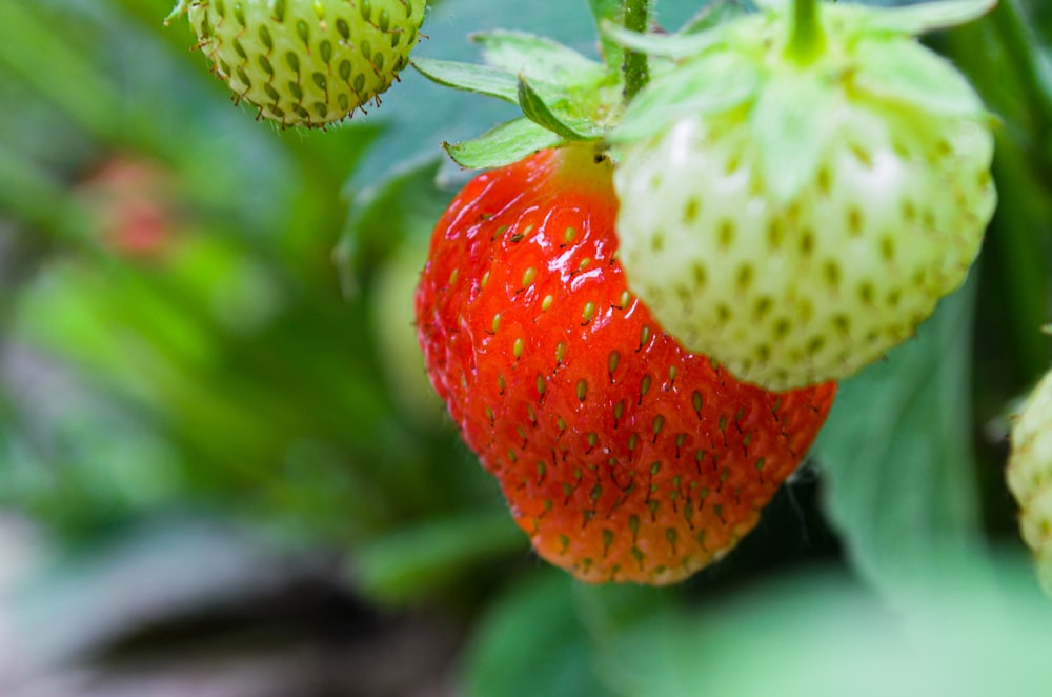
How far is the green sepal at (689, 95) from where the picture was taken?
4.0 inches
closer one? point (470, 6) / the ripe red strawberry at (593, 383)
The ripe red strawberry at (593, 383)
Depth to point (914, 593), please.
6.7 inches
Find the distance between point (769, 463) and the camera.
5.0 inches
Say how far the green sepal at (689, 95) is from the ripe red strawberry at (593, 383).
1.1 inches
